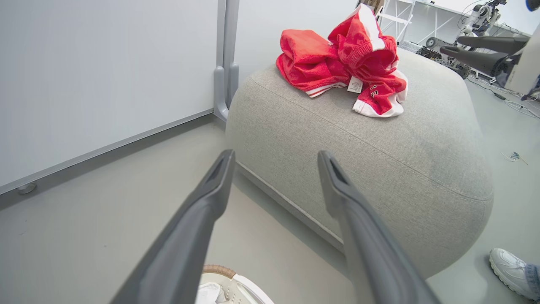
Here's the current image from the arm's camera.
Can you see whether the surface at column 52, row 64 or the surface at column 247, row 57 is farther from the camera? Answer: The surface at column 247, row 57 is further away.
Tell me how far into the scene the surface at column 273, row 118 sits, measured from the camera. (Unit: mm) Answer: Roughly 420 mm.
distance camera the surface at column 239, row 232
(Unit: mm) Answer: I'd estimate 517 mm.
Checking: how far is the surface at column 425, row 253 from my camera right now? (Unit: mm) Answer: 331 mm.
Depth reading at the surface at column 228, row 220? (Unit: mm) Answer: It's 534 mm away.
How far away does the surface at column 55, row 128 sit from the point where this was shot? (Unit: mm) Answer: 429 mm or so.
